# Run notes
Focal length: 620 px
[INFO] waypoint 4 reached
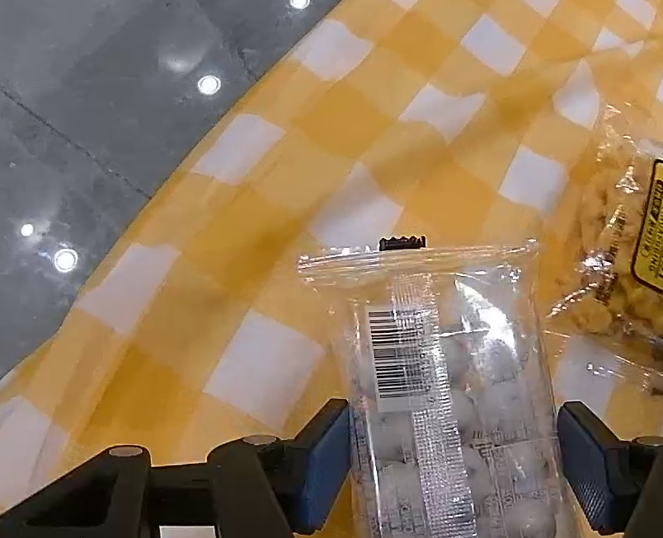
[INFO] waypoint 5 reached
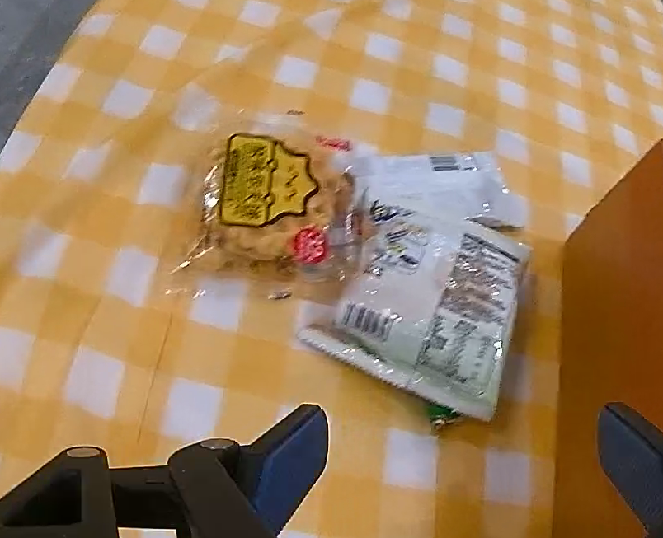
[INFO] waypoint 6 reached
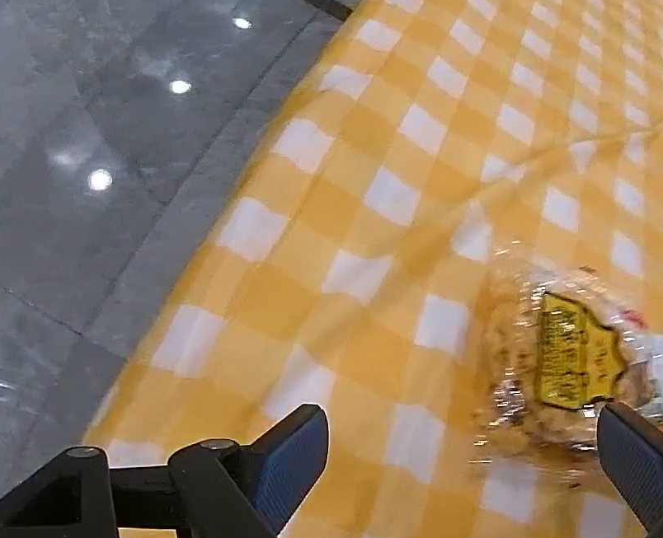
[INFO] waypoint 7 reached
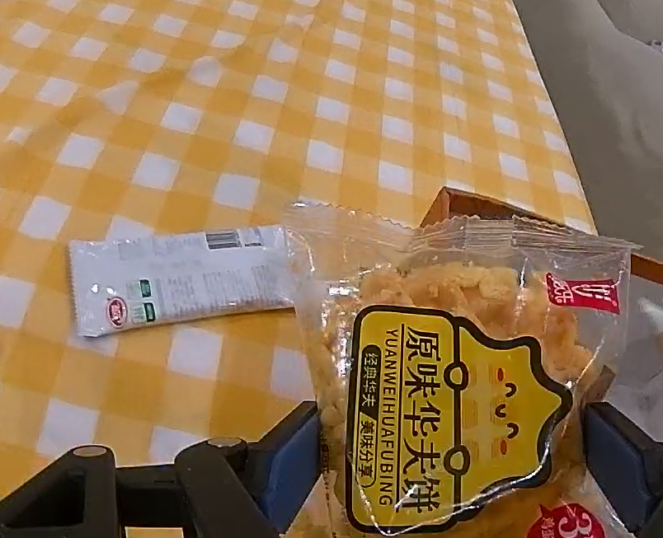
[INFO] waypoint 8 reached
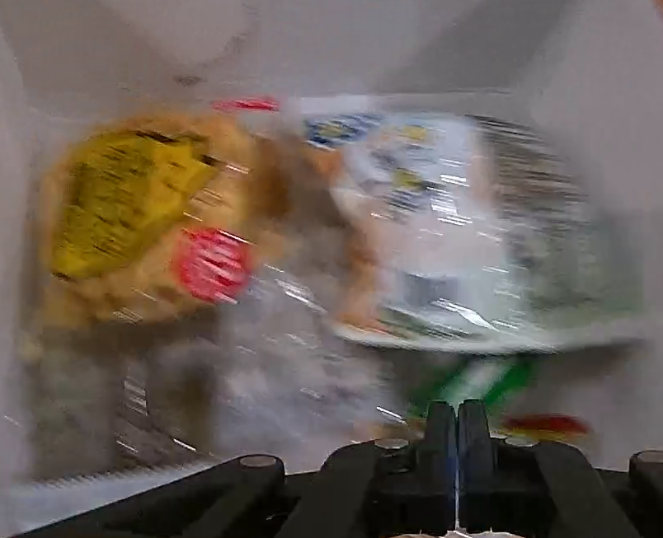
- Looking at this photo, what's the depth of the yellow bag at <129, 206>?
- Around 17 centimeters.
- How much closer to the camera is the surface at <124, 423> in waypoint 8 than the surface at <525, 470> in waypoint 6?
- 8 centimeters.
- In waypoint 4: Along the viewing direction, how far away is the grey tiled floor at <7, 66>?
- Around 63 centimeters.
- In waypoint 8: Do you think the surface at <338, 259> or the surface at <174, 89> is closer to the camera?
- The surface at <338, 259>.
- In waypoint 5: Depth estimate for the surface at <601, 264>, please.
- Around 33 centimeters.
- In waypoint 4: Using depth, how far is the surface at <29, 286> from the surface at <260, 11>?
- Around 45 centimeters.
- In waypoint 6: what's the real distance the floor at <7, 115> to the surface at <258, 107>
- Around 37 centimeters.
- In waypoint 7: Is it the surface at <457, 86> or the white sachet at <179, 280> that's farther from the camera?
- The surface at <457, 86>.
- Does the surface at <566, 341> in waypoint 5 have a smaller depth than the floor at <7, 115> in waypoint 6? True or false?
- True.
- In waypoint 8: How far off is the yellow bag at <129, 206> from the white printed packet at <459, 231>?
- Around 10 centimeters.
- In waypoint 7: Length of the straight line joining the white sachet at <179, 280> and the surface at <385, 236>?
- Around 20 centimeters.
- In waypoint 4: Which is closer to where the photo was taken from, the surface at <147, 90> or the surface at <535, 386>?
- The surface at <535, 386>.
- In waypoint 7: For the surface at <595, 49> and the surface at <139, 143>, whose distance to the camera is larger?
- The surface at <595, 49>.
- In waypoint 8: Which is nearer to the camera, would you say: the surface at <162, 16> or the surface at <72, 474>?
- The surface at <72, 474>.
